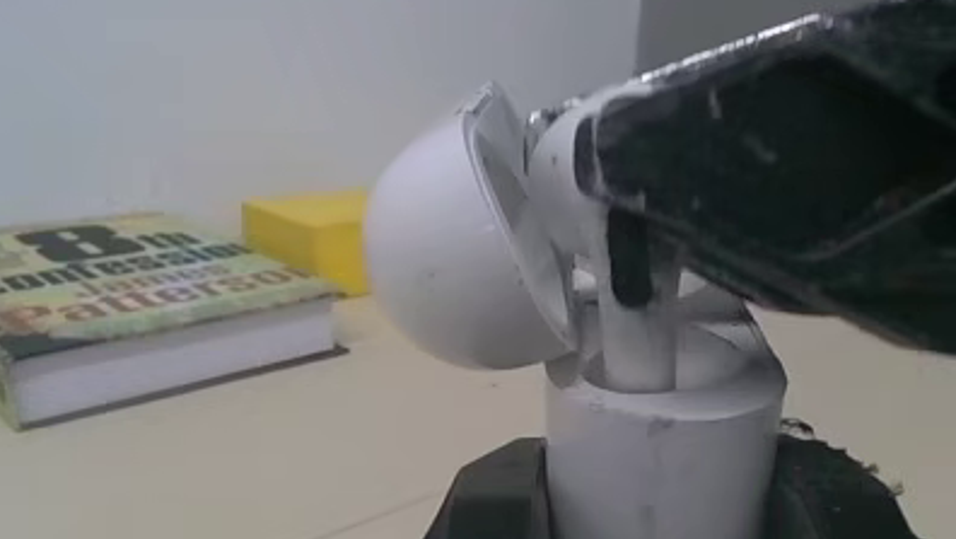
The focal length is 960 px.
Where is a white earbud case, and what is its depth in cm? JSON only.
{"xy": [657, 508], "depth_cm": 7.7}
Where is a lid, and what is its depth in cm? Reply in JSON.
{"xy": [452, 247], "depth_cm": 7.1}
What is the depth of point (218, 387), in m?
0.456
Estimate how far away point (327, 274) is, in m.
0.593
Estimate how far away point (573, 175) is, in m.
0.068
